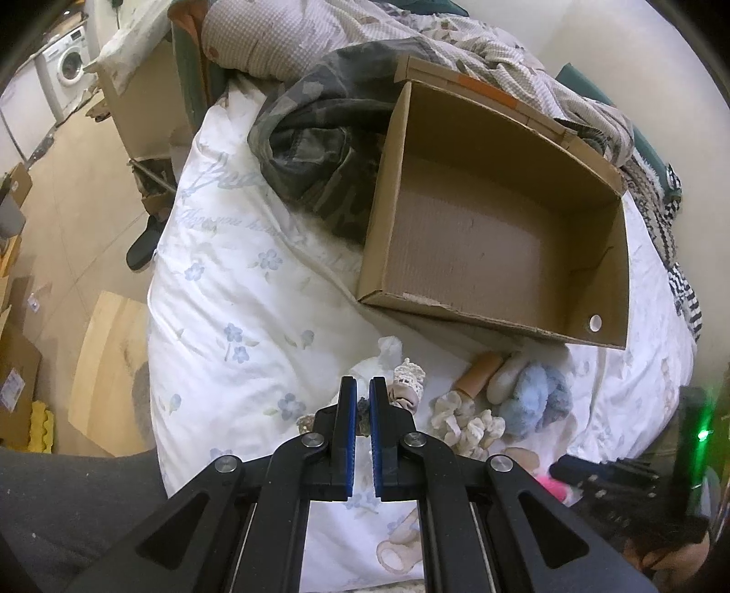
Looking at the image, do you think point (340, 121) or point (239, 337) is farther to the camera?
point (340, 121)

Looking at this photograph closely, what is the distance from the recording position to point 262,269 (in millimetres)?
237

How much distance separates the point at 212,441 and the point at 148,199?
0.866m

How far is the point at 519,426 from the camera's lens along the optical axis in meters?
0.201

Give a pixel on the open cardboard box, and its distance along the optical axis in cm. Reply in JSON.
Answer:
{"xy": [497, 219], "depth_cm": 28.9}

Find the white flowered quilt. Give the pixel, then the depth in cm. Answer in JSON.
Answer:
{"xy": [237, 292], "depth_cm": 22.6}

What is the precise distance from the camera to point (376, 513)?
7.25 inches

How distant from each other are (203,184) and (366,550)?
404 mm

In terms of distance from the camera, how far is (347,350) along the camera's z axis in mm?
232

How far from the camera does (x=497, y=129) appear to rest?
7.86 inches

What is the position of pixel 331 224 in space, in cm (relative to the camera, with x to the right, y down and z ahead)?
(-2.9, -8.2, 25.7)

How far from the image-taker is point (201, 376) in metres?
0.197

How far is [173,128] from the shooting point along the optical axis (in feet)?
1.745

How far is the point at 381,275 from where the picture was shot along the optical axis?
0.159 meters

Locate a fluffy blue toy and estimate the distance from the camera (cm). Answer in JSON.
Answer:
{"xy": [539, 397], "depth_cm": 19.7}

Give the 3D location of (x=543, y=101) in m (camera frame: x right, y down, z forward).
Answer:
(0.336, -0.389, 0.329)

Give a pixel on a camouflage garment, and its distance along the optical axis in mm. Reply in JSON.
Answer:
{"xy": [320, 137], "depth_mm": 245}

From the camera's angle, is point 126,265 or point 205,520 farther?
point 126,265

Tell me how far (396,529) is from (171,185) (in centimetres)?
94.6

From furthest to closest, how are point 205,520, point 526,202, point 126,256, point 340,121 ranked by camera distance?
point 126,256
point 526,202
point 340,121
point 205,520

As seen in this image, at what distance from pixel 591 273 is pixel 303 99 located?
15.28 inches
